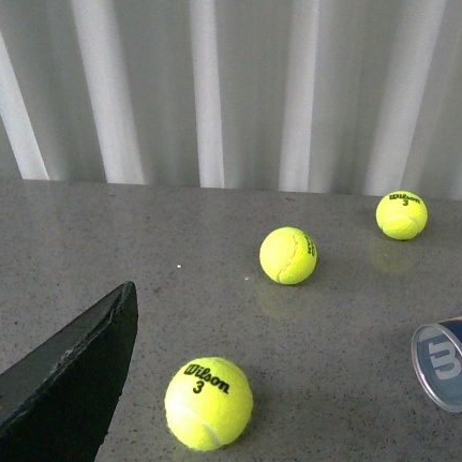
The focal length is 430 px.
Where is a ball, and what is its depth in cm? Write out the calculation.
Pixel: (209, 398)
Opposite edges: (165, 404), (252, 404)
Apparent size = 252 - 165 = 87 px
True size ≈ 6.6 cm
Depth = focal length · true size / apparent size = 430 · 6.6 / 87 = 32.6 cm
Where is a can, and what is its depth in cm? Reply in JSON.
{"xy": [449, 368], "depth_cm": 41.0}
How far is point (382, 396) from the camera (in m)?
0.386
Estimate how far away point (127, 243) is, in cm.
56.8
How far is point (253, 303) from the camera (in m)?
0.483
